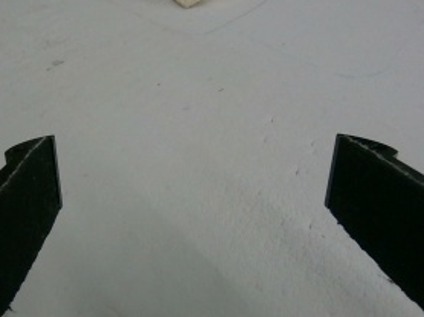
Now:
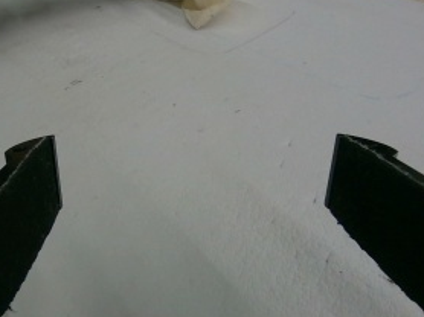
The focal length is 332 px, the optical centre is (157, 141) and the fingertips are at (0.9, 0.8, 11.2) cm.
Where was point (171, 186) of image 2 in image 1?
[161, 164]
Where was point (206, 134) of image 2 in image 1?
[192, 112]
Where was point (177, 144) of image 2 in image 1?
[164, 122]
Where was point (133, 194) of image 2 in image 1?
[123, 172]
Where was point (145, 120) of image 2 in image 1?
[130, 99]
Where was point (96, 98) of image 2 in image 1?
[80, 78]
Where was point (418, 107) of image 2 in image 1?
[389, 85]
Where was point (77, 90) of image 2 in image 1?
[59, 71]
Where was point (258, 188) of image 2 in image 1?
[244, 162]
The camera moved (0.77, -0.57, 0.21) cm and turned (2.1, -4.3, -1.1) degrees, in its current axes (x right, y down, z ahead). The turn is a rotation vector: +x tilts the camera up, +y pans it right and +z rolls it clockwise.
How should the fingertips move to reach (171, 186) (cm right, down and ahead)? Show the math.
Same point in image 1: (161, 164)
Lens distortion: small
With the camera's turn undone = (161, 164) rotated by (-2.1, 4.3, 1.1) degrees = (185, 177)
Parallax in x = 185 - 171 = 14 px
Pixels from centre = 185 - 157 = 28 px
Depth = (focal length * move right - pixels from centre * move ahead) / parallax = (332 * 0.77 - 28 * 0.21) / 14 = (255.64 - 5.88) / 14 = 249.76 / 14 = 17.8 cm
Right of the camera = (x - centre x) * depth / focal length = (171 - 157) * 17.8 / 332 = 0.8 cm
Down from the camera = (y - centre y) * depth / focal length = (186 - 141) * 17.8 / 332 = 2.4 cm
Offset = (right, down, depth) - fingertips = (0.8, 2.4, 17.8) - (0.9, 0.8, 11.2) = (-0.1, 1.6, 6.6) cm
Would closing now pinch that exact spot? no
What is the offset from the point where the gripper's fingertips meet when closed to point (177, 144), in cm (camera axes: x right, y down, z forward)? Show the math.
Same point in image 1: (164, 122)
Lens distortion: small
With the camera's turn undone = (164, 122) rotated by (-2.1, 4.3, 1.1) degrees = (189, 135)
Parallax in x = 189 - 177 = 12 px
Pixels from centre = 189 - 157 = 32 px
Depth = (focal length * move right - pixels from centre * move ahead) / parallax = (332 * 0.77 - 32 * 0.21) / 12 = (255.64 - 6.72) / 12 = 248.92 / 12 = 20.7 cm
Right of the camera = (x - centre x) * depth / focal length = (177 - 157) * 20.7 / 332 = 1.2 cm
Down from the camera = (y - centre y) * depth / focal length = (144 - 141) * 20.7 / 332 = 0.2 cm
Offset = (right, down, depth) - fingertips = (1.2, 0.2, 20.7) - (0.9, 0.8, 11.2) = (0.3, -0.6, 9.5) cm
Would closing now pinch that exact spot? no
